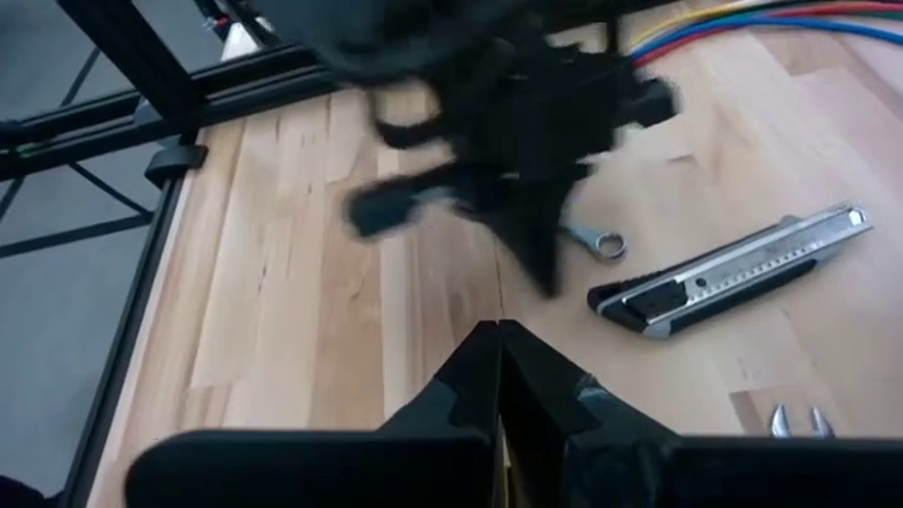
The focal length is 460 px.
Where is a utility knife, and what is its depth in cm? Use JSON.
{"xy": [735, 273], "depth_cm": 23.7}
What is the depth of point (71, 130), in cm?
46.9
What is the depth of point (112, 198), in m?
1.88
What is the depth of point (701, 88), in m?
0.33
